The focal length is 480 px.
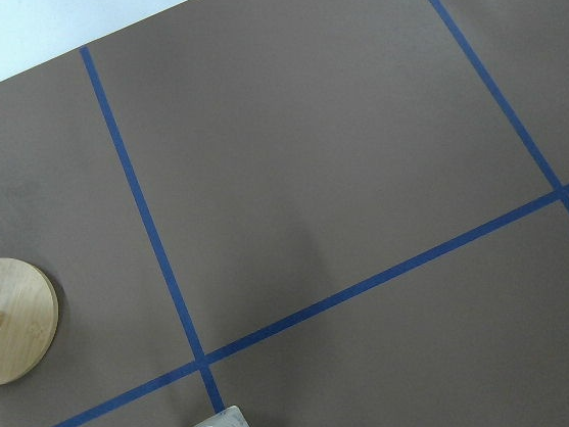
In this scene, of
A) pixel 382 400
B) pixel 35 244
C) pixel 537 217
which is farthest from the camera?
pixel 35 244

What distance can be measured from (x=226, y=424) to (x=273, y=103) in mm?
333

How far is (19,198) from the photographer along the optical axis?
532 mm

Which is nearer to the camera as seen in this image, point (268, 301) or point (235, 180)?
point (268, 301)

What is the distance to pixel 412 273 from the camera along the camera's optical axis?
475 millimetres

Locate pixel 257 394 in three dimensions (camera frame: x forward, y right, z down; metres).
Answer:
(0.458, -0.025, 0.174)

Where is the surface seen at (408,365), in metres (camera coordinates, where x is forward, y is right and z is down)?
(0.454, 0.118, 0.145)

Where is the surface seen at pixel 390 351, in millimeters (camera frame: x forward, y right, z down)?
(458, 102, 133)

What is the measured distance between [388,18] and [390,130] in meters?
0.141

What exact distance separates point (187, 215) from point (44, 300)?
0.550 ft

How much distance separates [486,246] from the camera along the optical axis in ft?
1.561

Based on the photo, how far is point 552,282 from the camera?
1.515 ft

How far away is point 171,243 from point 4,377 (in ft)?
0.678

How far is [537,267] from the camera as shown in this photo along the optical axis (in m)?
0.467

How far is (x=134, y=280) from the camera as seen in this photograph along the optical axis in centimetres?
49.7

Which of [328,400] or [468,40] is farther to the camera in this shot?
[468,40]

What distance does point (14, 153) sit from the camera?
54.8cm

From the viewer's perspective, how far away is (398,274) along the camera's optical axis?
0.477 m

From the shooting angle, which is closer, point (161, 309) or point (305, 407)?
point (305, 407)

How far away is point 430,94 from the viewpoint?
1.717 ft

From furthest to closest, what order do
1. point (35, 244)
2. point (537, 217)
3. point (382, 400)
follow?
point (35, 244) > point (537, 217) > point (382, 400)

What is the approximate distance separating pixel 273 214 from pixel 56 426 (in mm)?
298

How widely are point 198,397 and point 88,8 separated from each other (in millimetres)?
498
